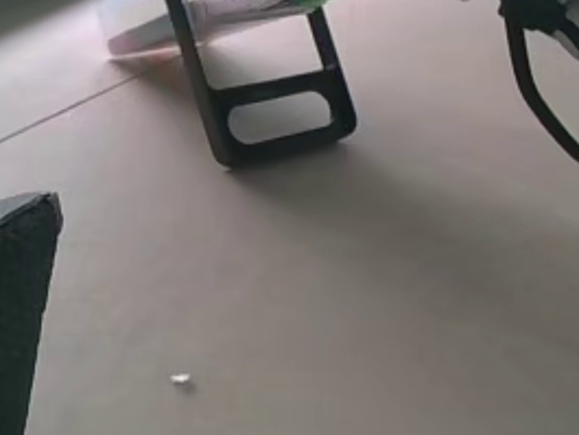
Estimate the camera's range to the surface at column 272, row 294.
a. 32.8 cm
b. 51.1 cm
a
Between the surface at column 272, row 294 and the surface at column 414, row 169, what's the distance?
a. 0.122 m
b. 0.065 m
a
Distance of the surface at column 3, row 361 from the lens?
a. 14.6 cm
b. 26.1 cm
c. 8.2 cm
c
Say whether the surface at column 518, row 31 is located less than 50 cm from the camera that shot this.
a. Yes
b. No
a
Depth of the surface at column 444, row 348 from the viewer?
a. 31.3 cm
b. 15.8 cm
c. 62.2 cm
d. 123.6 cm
a
